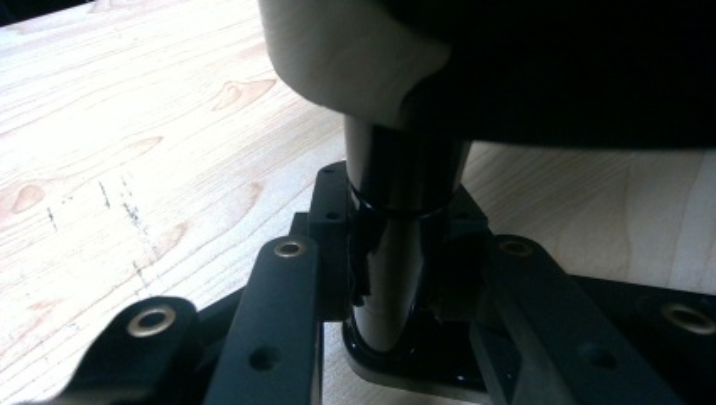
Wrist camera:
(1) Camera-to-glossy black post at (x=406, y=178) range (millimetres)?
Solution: 70 mm.
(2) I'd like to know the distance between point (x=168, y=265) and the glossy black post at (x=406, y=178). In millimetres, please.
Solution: 105 mm.
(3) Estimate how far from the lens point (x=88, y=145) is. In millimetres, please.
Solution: 174 mm.
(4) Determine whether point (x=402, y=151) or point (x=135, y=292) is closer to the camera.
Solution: Point (x=402, y=151).
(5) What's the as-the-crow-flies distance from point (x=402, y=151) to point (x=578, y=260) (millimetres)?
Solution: 102 mm.
